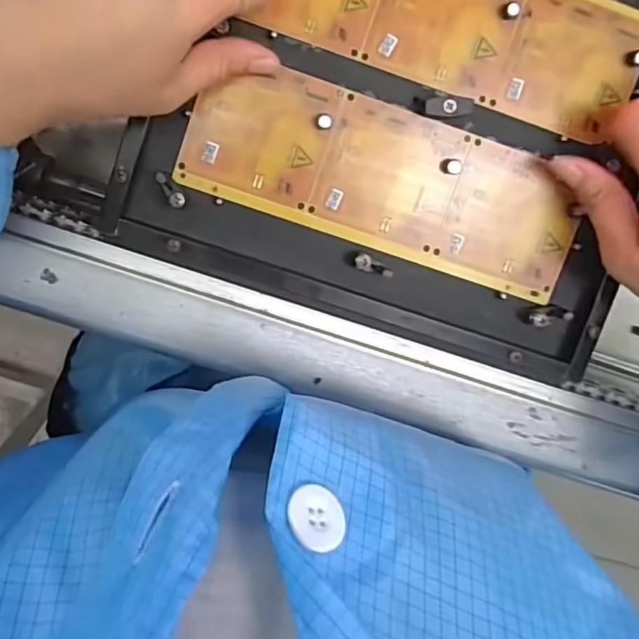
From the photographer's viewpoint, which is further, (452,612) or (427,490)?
(427,490)

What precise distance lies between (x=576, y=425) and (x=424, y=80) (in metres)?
0.205

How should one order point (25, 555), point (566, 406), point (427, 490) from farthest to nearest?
point (566, 406) > point (427, 490) > point (25, 555)

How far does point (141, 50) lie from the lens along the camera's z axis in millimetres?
196

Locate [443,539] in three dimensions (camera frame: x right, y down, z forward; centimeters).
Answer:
(4.1, 7.3, 20.9)

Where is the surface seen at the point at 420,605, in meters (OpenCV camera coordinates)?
(0.030, 0.086, 0.193)

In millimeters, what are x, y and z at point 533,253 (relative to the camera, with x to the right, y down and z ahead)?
(115, -38, 307)

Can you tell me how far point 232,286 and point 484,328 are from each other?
139 millimetres

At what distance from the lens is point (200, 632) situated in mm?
180

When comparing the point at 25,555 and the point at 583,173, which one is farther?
the point at 583,173

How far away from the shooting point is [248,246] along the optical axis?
0.285 meters

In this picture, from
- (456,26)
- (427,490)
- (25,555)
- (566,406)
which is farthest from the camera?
(566,406)

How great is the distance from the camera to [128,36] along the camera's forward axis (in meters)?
0.190

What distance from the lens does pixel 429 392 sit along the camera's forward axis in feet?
1.037

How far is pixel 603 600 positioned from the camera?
0.748 feet

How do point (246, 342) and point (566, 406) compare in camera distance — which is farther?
point (566, 406)

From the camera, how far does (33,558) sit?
0.608 ft

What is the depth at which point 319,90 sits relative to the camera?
0.267 m

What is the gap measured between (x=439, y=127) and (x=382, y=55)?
4.8cm

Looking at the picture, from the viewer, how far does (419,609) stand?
0.192 m

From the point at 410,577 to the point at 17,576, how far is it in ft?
0.408
